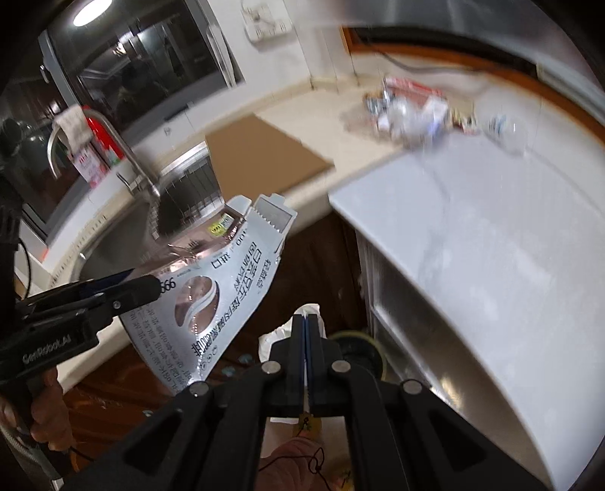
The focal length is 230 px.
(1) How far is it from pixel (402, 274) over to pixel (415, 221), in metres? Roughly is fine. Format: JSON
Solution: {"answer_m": 0.07}
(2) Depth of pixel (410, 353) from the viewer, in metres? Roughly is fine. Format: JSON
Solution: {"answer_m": 0.42}
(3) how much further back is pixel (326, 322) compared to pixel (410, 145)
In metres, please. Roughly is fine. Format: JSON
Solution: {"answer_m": 0.34}
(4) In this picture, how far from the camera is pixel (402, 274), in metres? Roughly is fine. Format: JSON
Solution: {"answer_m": 0.20}
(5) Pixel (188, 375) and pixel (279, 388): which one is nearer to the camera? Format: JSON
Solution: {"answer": "pixel (279, 388)"}
